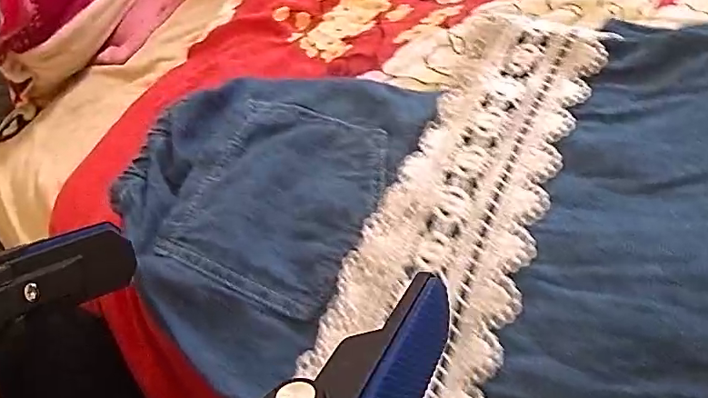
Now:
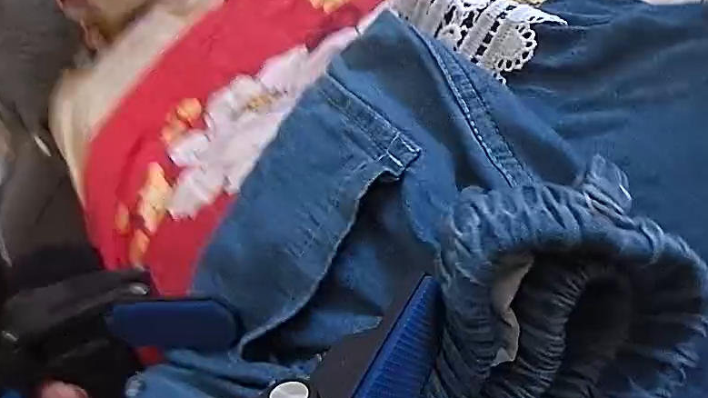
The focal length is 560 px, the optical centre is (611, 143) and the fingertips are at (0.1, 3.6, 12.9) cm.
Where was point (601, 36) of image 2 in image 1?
[660, 43]
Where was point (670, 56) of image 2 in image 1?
out of view
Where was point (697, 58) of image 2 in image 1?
out of view
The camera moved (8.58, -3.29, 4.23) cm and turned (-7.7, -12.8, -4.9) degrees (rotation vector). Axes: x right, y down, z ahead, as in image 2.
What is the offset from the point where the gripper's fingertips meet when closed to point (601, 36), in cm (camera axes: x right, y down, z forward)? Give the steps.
Match in image 1: (660, 43)
Lens distortion: small
Corrected for the turn = (660, 43) rotated by (7.7, 12.8, 4.9) degrees = (808, -34)
Parallax in x = 808 - 601 = 207 px
Pixels from centre = 808 - 611 = 197 px
Depth = (focal length · move right - pixels from centre · move ahead) / parallax = (560 · 8.58 - 197 · 4.23) / 207 = (4804.8 - 833.31) / 207 = 3971.49 / 207 = 19.2 cm
Right of the camera = (x - centre x) · depth / focal length = (601 - 611) · 19.2 / 560 = -0.3 cm
Down from the camera = (y - centre y) · depth / focal length = (36 - 143) · 19.2 / 560 = -3.7 cm
Offset = (right, down, depth) - fingertips = (-0.3, -3.7, 19.2) - (0.1, 3.6, 12.9) = (-0.4, -7.3, 6.3) cm
Between the fingers? no
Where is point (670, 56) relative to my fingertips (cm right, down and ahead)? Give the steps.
Match in image 1: out of view, so can't triangulate
Depth by eye ≈ 17.0 cm
Right of the camera = (x - centre x) · depth / focal length = (670 - 611) · 17.0 / 560 = 1.8 cm
Down from the camera = (y - centre y) · depth / focal length = (56 - 143) · 17.0 / 560 = -2.6 cm
Offset = (right, down, depth) - fingertips = (1.8, -2.6, 17.0) - (0.1, 3.6, 12.9) = (1.7, -6.2, 4.1) cm
Between the fingers? no
